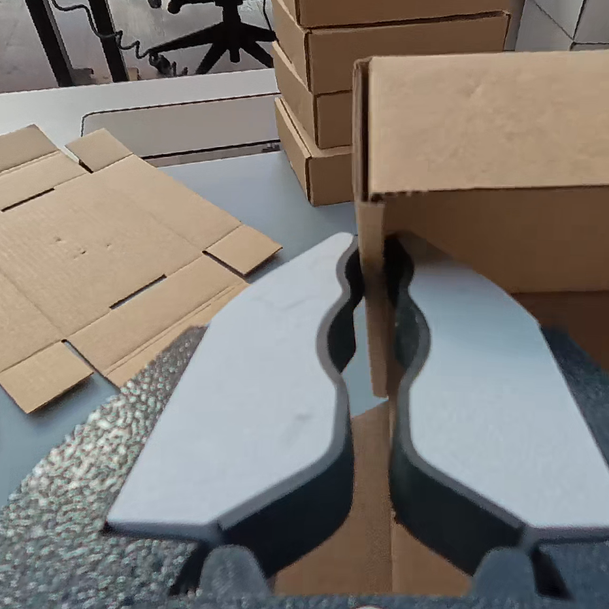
1. Camera-to-point at (471, 555) range?
Options: 31.3 cm | 6.8 cm | 14.6 cm
6.8 cm
2. Which lies at the greater depth: the point at (20, 226) or the point at (325, 470)?
Options: the point at (325, 470) | the point at (20, 226)
the point at (20, 226)
3. Does the point at (513, 403) appear closer to the camera than the point at (393, 575) in this picture?
Options: No | Yes
Yes
4. Estimate, in the real 3D scene, the distance from the point at (541, 560) to the point at (513, 403).
2.3 cm
5. What's the distance from my viewpoint to the point at (17, 538)?
Options: 6.8 cm | 3.6 cm | 1.9 cm
6.8 cm
6. Need depth of the point at (541, 560) from the camera.
Options: 9.4 cm | 5.8 cm
5.8 cm
